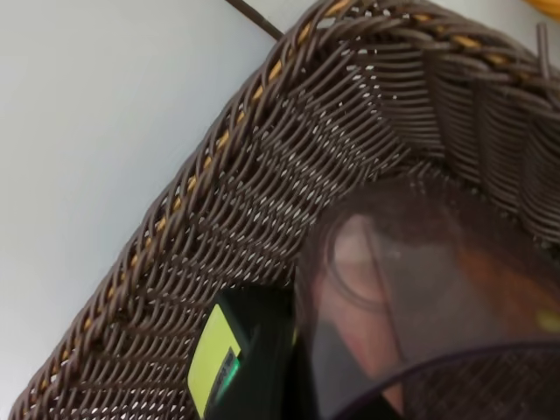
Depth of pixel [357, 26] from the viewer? 19.5 cm.
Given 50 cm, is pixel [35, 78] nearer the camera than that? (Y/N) Y.
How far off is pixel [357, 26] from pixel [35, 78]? 14.9 cm.
